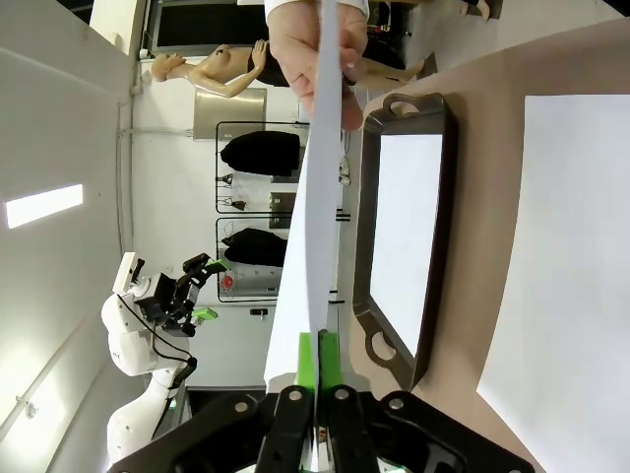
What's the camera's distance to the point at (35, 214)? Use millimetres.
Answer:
2074 mm
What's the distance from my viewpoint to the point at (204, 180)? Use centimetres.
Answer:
373.6 cm
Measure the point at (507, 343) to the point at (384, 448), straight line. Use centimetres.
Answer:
21.1 cm
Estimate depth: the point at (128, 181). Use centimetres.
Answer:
361.7 cm
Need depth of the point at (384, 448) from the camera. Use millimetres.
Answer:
91 mm
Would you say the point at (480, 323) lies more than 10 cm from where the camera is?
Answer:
yes
